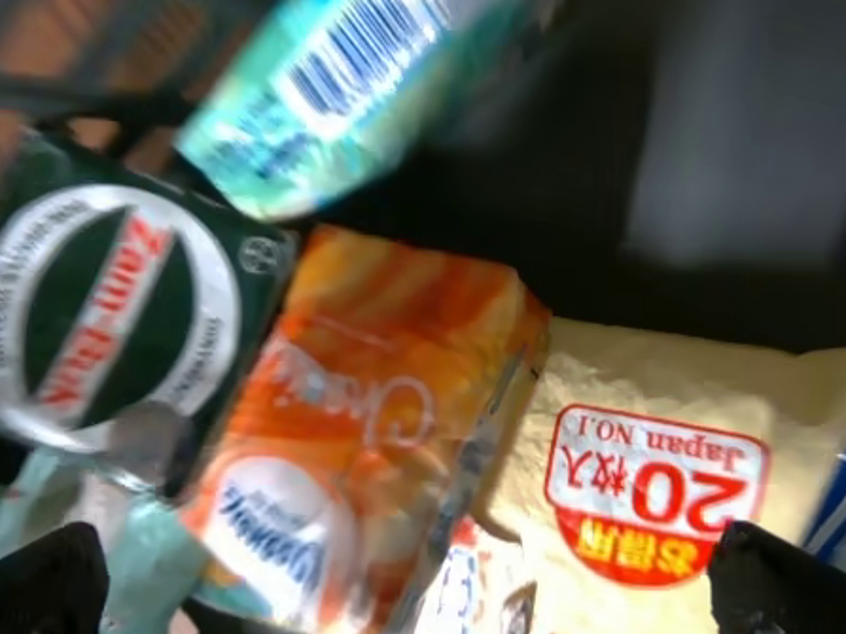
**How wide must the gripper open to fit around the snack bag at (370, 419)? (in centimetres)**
It measures about 5.1 centimetres.

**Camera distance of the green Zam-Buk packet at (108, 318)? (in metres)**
It's roughly 0.132 metres from the lens.

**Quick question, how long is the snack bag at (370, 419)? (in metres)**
0.078 metres or so.

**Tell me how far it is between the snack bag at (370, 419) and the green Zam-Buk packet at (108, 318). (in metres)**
Roughly 0.063 metres in a straight line.

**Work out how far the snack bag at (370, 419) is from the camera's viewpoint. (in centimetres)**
About 11.5 centimetres from the camera.

